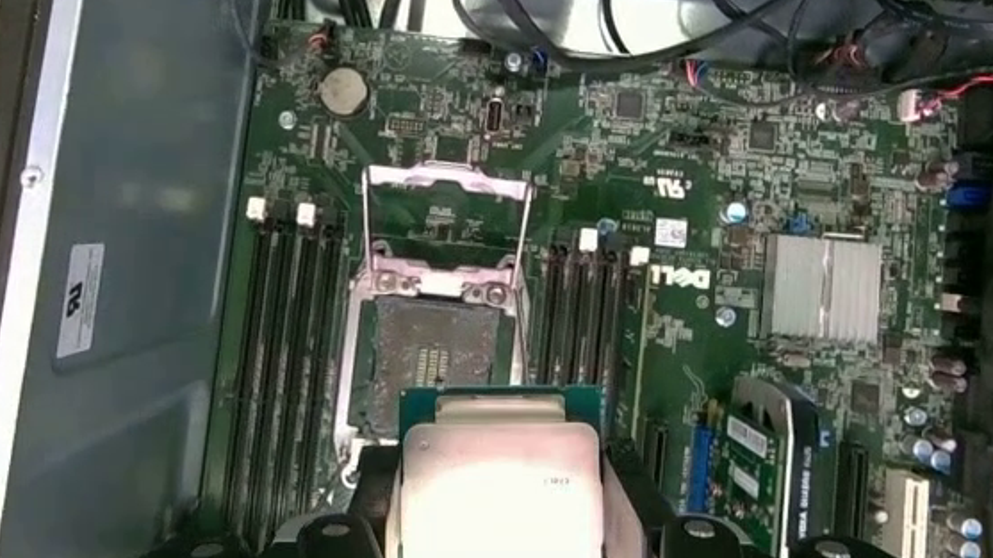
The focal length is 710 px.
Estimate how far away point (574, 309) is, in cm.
29.4
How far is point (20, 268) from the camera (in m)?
0.152
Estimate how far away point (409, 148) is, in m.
0.305
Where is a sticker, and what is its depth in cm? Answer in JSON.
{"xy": [79, 302], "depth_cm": 19.1}
